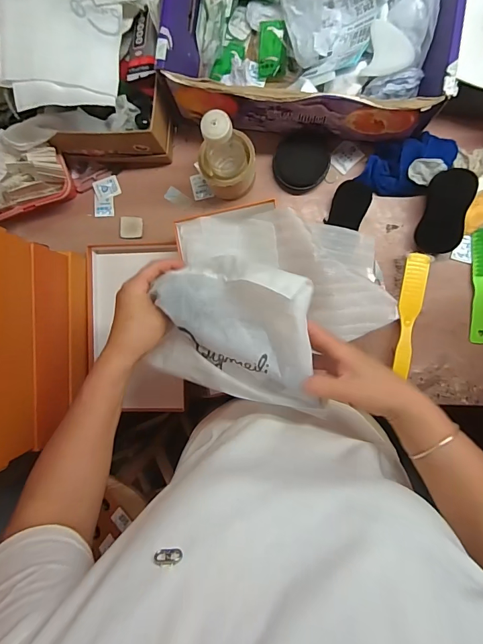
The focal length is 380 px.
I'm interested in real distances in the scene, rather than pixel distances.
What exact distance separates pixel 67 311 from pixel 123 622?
1.598 ft

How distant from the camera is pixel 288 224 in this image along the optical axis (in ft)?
1.850

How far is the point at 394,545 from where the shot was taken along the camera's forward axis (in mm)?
253

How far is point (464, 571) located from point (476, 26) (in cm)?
72.7

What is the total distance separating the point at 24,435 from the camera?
49.3 centimetres

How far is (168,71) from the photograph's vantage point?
52.9cm

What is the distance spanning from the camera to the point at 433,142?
24.37 inches

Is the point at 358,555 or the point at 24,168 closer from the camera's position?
the point at 358,555

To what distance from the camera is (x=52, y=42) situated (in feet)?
1.709

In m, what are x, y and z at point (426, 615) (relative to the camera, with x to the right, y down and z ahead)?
(0.105, 0.167, 0.215)

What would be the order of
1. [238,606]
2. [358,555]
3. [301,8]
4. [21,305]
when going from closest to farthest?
[238,606] < [358,555] < [21,305] < [301,8]

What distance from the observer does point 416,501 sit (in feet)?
1.011

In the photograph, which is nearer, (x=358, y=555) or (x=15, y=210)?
(x=358, y=555)

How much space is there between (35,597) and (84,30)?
0.659 metres

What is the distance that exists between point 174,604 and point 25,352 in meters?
0.402

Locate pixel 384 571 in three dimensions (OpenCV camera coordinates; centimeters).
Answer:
(8.9, 15.5, 23.6)

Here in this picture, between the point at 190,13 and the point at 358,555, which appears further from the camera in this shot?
the point at 190,13

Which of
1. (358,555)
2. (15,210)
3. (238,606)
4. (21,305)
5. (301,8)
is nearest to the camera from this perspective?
(238,606)

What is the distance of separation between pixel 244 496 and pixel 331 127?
0.558m

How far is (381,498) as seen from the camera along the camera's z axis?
299mm

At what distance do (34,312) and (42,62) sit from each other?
0.342m

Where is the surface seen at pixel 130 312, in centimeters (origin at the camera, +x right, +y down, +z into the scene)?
(-12.7, -1.1, 43.3)

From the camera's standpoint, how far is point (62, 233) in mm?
816
